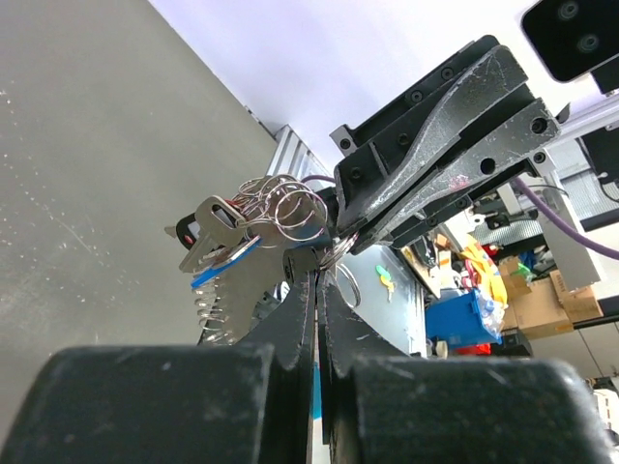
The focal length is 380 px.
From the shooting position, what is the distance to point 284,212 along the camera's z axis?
0.519ft

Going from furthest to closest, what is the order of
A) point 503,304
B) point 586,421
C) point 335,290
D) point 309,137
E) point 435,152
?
point 503,304, point 309,137, point 435,152, point 335,290, point 586,421

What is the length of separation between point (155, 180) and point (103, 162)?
2.57 inches

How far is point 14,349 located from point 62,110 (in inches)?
10.12

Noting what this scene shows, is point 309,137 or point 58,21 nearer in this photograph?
point 58,21

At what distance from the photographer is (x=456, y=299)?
289.2 cm

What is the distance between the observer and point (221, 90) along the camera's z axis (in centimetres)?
66.3

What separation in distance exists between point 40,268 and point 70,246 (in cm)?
3.4

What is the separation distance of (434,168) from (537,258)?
15.902 ft

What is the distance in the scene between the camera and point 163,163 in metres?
0.501

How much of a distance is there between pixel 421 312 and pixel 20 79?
0.930 meters

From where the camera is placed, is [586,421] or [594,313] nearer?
[586,421]

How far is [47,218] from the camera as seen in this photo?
363mm

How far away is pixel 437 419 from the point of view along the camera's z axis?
1.18 inches

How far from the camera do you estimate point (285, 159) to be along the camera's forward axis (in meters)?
0.744

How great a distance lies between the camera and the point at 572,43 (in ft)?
0.596

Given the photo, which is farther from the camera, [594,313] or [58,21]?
[594,313]

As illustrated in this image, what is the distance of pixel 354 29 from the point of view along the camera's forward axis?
62.9cm

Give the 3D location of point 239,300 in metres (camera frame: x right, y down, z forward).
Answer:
(-0.034, 0.031, 0.172)

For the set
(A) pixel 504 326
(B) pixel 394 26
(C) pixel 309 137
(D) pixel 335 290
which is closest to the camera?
(D) pixel 335 290

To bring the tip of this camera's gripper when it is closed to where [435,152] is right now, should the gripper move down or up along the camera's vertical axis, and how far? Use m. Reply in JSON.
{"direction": "up", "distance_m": 0.054}

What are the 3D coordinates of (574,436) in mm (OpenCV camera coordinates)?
(20, 16, 29)

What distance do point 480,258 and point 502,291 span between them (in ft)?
1.050

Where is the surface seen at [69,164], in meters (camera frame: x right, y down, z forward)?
(-0.261, -0.072, 0.399)

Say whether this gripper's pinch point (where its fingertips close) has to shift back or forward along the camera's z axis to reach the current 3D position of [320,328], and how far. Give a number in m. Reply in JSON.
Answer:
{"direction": "back", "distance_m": 0.058}

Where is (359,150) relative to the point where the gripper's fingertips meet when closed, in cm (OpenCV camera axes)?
(2.3, -6.3, 5.3)

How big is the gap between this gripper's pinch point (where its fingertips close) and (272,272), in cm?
2.5
